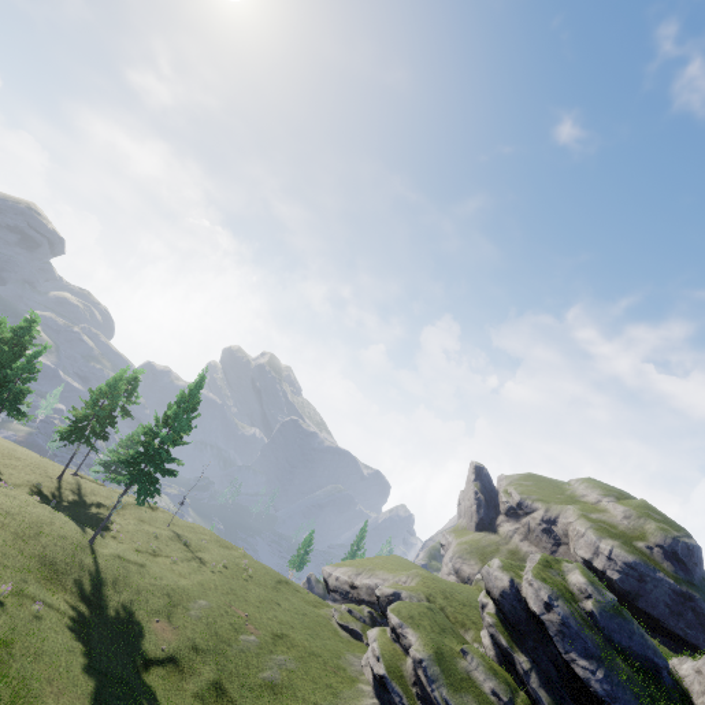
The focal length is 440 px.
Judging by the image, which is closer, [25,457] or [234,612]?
[234,612]

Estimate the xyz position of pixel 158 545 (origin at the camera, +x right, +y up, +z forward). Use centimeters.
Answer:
(-1860, -1887, 4206)

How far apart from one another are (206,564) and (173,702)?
1872 centimetres

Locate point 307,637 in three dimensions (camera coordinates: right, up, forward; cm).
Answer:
(-377, -2454, 3657)

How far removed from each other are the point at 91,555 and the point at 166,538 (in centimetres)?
1415

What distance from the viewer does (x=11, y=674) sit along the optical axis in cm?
1850

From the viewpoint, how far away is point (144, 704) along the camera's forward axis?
882 inches

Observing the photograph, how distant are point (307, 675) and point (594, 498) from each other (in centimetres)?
5238

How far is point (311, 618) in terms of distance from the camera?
4125 cm

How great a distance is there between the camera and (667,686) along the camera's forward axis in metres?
28.4

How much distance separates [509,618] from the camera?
34840mm

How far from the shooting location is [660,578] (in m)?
47.4

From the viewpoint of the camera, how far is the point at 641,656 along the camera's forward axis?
29292 millimetres

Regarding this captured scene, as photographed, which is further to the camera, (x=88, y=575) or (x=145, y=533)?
(x=145, y=533)

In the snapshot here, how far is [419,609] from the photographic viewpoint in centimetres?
3784

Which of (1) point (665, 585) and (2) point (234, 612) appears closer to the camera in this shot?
(2) point (234, 612)

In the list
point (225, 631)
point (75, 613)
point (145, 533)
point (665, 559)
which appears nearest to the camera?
point (75, 613)

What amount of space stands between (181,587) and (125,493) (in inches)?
348

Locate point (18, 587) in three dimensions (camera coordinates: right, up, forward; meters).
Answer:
(-17.81, -12.76, 23.54)

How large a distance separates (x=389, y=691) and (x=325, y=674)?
16.6ft

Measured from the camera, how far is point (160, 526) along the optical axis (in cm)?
4787

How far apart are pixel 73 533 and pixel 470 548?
5165cm

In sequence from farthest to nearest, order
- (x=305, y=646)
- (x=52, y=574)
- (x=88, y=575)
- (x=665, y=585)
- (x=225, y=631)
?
(x=665, y=585)
(x=305, y=646)
(x=225, y=631)
(x=88, y=575)
(x=52, y=574)
